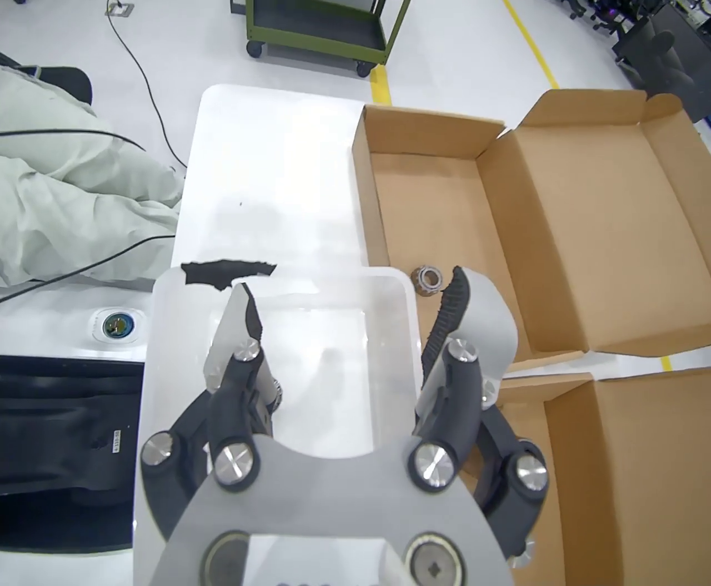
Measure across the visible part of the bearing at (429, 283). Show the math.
Actual size ≈ 3.6 cm
Endpoints: (422, 266), (433, 294)
Size in pixels = √((433 - 422)² + (294 - 266)²) = 30 px
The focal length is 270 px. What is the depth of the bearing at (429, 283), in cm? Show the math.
Distance = focal length · actual size / size in pixels = 270 · 3.6 / 30 = 32.4 cm
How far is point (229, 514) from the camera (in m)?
0.05
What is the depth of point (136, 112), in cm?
96.6
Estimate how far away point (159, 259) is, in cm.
48.2
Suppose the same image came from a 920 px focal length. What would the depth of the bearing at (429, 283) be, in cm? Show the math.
Distance = focal length · actual size / size in pixels = 920 · 3.6 / 30 = 110.4 cm
